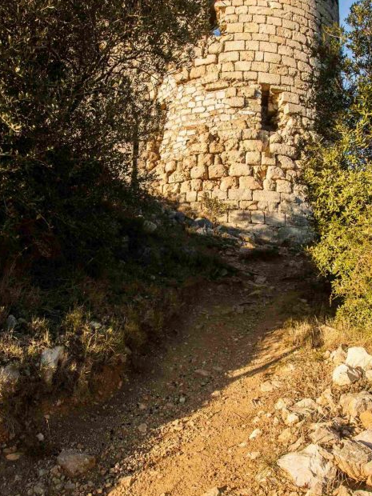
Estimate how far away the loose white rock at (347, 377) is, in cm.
383.6
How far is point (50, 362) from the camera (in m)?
3.840
